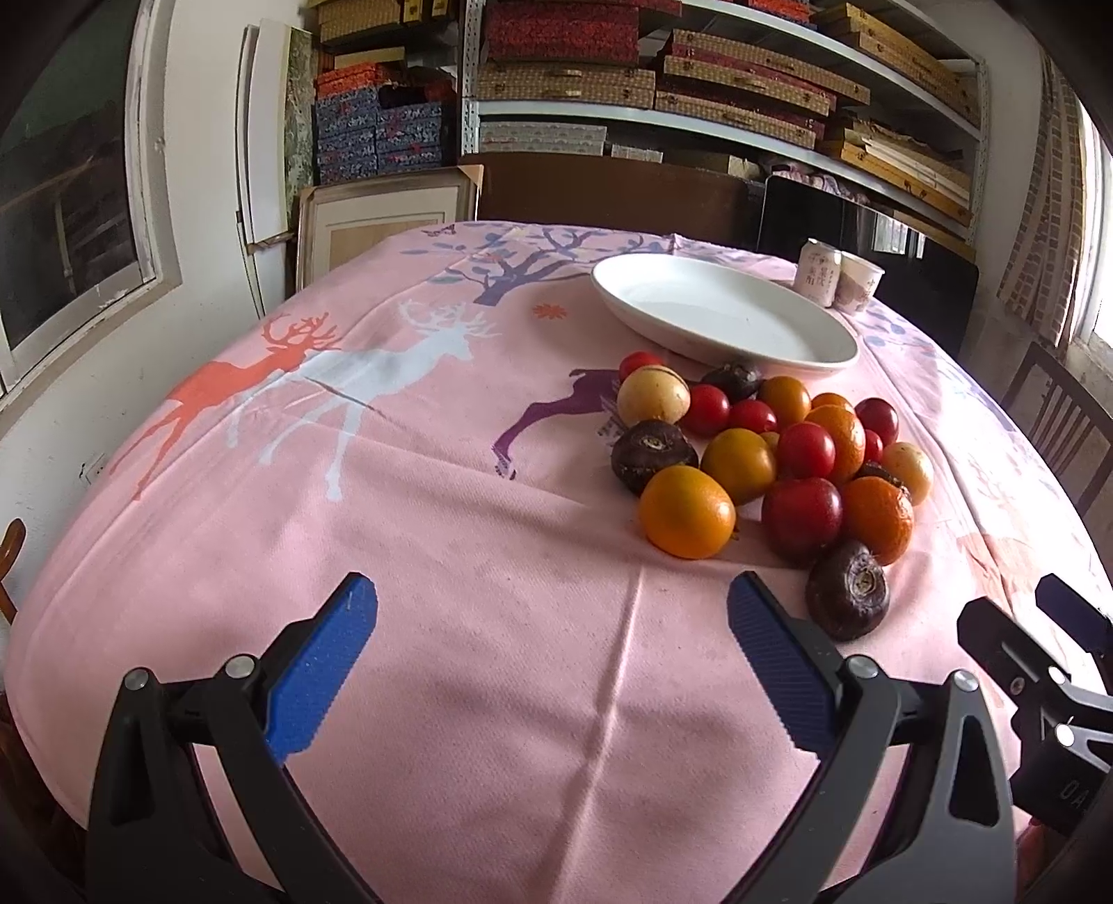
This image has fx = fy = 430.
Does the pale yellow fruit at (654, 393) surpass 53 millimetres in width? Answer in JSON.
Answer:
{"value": false}
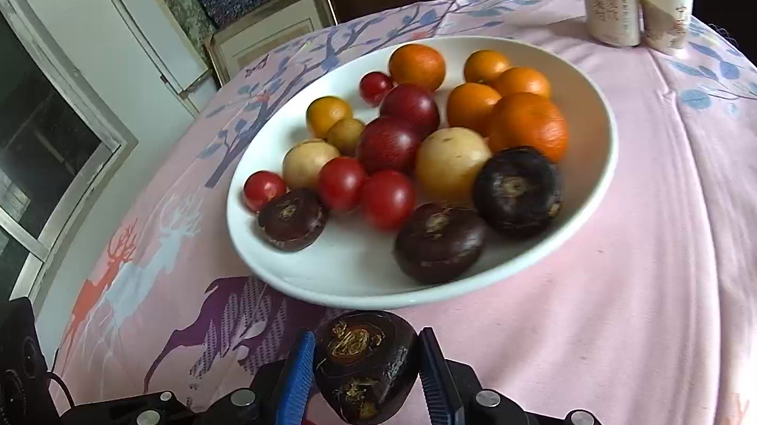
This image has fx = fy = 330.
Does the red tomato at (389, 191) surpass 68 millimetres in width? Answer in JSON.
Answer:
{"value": false}
